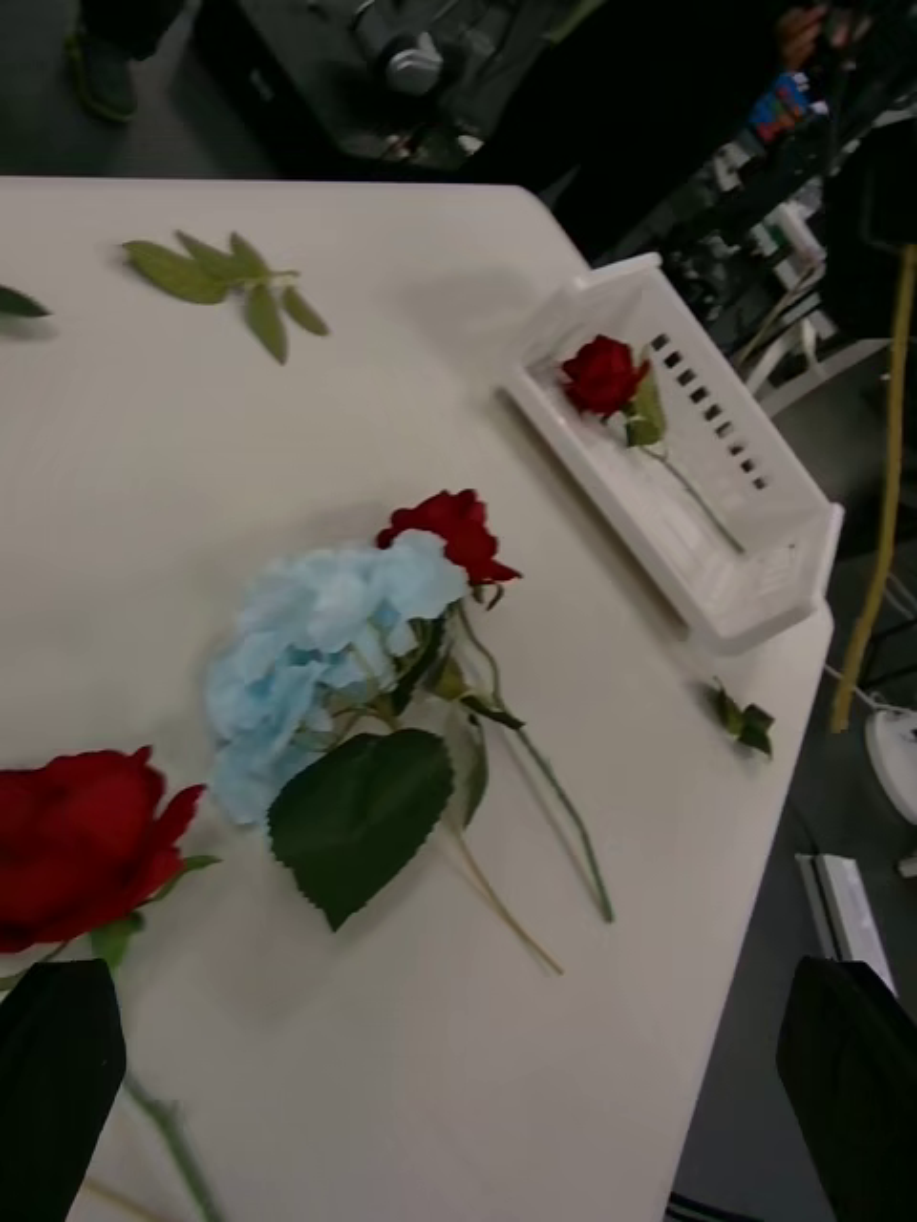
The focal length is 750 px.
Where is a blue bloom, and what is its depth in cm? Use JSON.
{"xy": [348, 625], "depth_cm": 35.8}
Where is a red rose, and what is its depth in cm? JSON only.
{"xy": [67, 846], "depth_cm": 26.4}
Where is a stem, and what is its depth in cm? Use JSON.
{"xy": [167, 1121], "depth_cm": 29.5}
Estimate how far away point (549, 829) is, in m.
0.501
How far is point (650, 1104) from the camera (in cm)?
45.5
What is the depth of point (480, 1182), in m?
0.365
